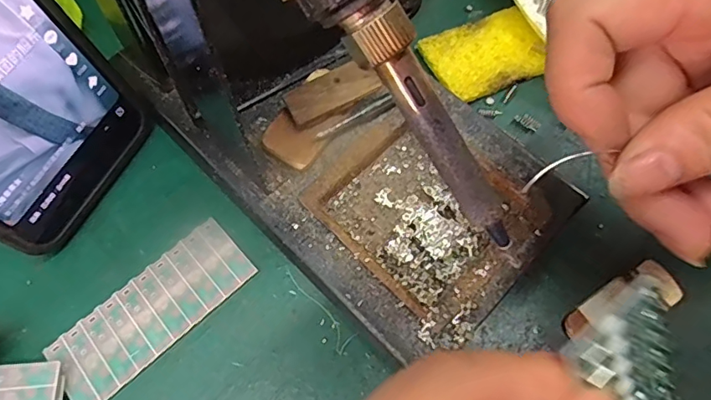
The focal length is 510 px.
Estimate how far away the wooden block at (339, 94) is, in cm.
21.4
